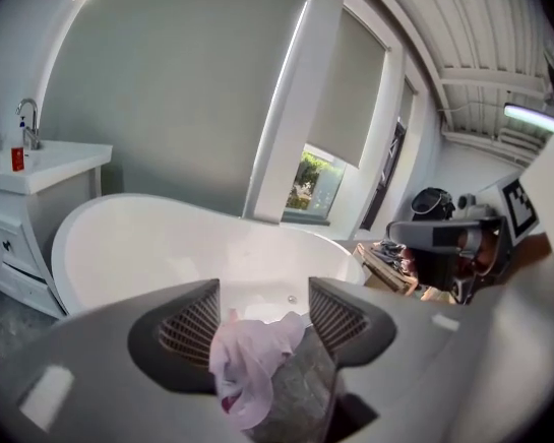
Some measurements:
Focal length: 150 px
### Which one's further back, the spot at pixel (358, 264) or the spot at pixel (246, 212)?
the spot at pixel (246, 212)

### Please estimate how far the spot at pixel (263, 287) lies from the spot at pixel (164, 280).
604 mm

### How much distance separates the camera from the spot at pixel (361, 160)?
1302 mm

### Tell me the distance from the camera to the spot at pixel (249, 316).
764 mm

### Need the closer of the spot at pixel (272, 265) and the spot at pixel (164, 280) to the camera.
the spot at pixel (164, 280)

### What's the camera depth reading for the spot at pixel (263, 287)?
983 mm

### If I drew a straight line from the spot at pixel (361, 160) to the spot at pixel (249, 316), how long would it be?
1551 mm

